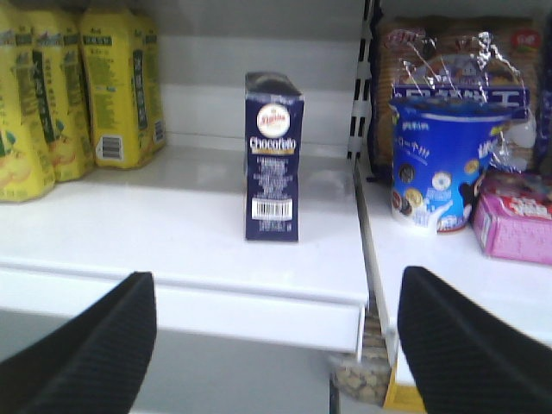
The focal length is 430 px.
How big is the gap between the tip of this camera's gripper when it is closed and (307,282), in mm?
178

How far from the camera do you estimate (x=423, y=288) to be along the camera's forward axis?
103 mm

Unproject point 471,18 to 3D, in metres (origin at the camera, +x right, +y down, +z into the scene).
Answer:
(0.207, -0.185, 0.458)

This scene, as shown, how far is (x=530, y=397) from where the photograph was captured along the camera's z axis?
2.48 inches

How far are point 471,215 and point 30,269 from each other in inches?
14.13

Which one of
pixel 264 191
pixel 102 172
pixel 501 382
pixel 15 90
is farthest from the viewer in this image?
pixel 102 172

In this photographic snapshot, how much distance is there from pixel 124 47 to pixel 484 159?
374 millimetres

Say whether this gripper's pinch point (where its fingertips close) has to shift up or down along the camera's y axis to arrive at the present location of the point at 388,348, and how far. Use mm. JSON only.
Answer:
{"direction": "down", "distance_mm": 66}

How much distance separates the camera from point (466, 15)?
49.1 centimetres

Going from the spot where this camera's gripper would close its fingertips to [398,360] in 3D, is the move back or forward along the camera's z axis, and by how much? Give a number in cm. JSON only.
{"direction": "forward", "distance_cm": 12.9}

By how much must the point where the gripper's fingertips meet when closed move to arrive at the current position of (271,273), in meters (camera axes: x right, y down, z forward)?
(-0.003, 0.028, 0.182)

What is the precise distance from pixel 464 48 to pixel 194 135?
0.363 m

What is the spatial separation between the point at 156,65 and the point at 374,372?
1.589ft

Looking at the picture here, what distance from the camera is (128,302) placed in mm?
97

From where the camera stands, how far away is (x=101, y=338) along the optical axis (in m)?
0.083

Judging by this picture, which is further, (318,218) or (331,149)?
(331,149)

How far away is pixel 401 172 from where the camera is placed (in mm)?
374

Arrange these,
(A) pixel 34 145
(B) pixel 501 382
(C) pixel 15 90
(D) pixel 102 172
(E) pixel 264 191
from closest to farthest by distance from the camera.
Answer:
(B) pixel 501 382 < (E) pixel 264 191 < (C) pixel 15 90 < (A) pixel 34 145 < (D) pixel 102 172

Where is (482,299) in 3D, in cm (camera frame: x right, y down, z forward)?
(13.5, 7.1, 28.2)

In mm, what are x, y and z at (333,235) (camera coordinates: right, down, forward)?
(49, 37, 365)

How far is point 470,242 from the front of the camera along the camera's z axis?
36.0 cm

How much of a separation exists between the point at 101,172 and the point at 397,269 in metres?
0.352

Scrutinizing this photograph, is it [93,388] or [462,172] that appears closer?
[93,388]

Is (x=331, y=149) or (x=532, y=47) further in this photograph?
(x=331, y=149)

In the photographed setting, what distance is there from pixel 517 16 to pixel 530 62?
2.14 inches

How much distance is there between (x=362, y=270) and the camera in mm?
313

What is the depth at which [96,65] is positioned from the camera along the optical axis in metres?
0.467
